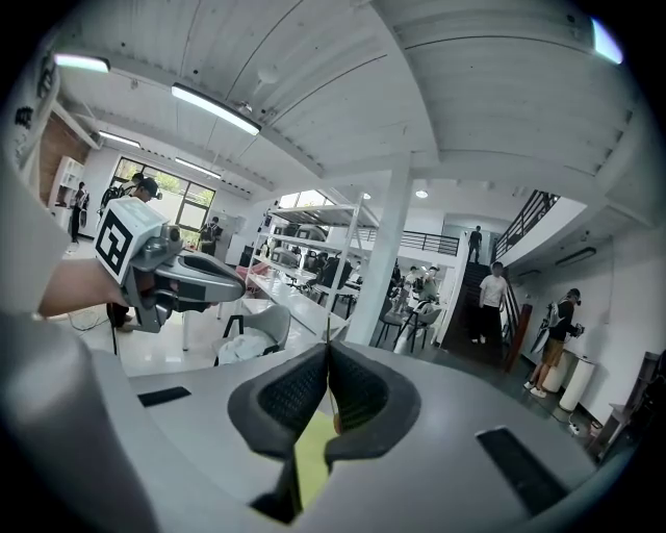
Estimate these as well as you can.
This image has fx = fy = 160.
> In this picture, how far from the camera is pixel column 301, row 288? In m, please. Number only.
4.14
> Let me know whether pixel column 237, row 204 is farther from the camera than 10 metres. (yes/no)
No.
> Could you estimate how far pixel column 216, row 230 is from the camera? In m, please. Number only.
4.29
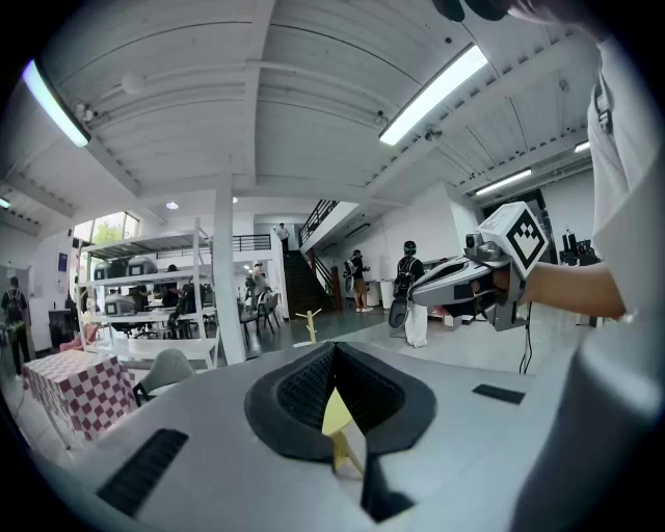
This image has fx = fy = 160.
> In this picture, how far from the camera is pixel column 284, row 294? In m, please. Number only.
3.89
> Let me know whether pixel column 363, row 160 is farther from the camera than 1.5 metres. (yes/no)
Yes.
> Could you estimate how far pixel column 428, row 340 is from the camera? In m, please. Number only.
2.17
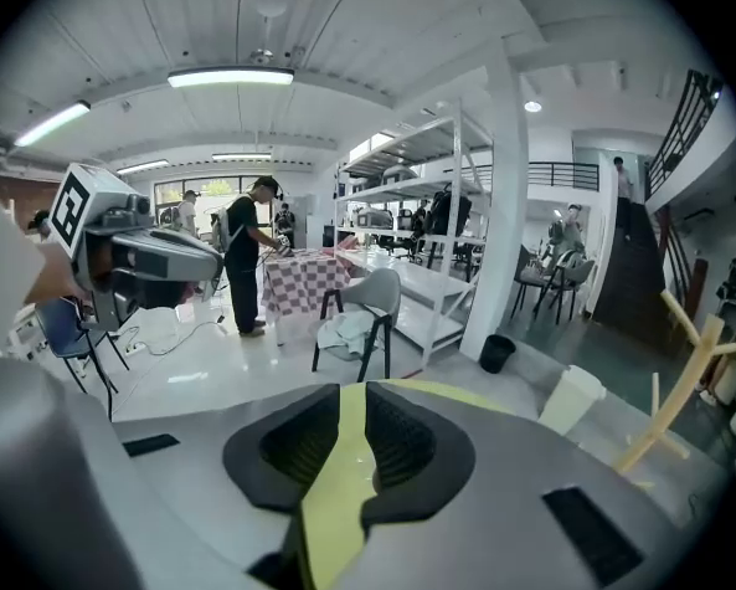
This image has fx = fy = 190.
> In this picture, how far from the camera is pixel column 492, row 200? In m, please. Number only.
1.24
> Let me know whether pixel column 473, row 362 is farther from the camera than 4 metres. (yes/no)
No.
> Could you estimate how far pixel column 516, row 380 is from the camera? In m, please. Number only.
1.33
